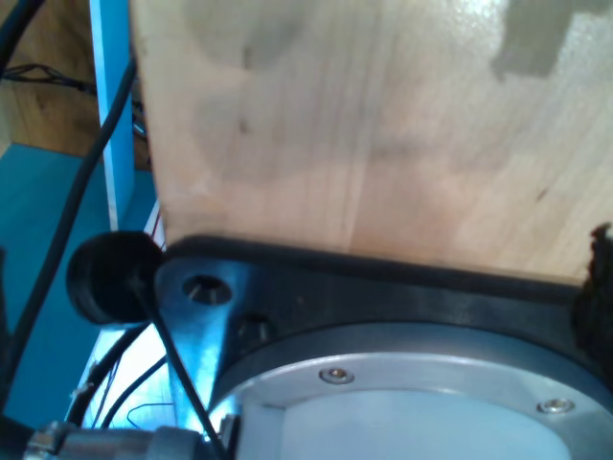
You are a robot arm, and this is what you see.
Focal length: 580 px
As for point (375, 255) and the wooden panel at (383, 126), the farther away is point (375, 255).
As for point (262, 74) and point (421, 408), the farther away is point (421, 408).
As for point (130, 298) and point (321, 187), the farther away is point (130, 298).
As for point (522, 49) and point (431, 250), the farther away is point (431, 250).
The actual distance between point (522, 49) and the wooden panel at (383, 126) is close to 25 millimetres.
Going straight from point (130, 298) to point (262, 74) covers 70 millimetres.
